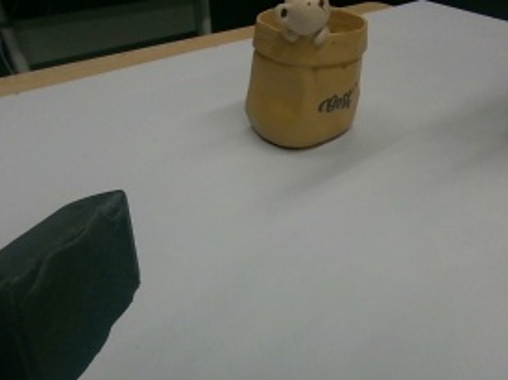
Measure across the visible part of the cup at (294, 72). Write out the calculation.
Actual size ~ 7.5 cm
Opposite edges: (251, 68), (360, 80)
Size in the image = sqrt((360 - 251)**2 + (80 - 68)**2) = 110 px
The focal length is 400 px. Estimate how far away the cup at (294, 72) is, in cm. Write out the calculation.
Depth = focal length * actual size / size in the image = 400 * 7.5 / 110 = 27.3 cm
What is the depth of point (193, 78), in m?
0.38
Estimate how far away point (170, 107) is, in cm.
33.2
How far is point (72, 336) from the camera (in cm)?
6.3
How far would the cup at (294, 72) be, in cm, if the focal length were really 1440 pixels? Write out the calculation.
Depth = focal length * actual size / size in the image = 1440 * 7.5 / 110 = 98.2 cm
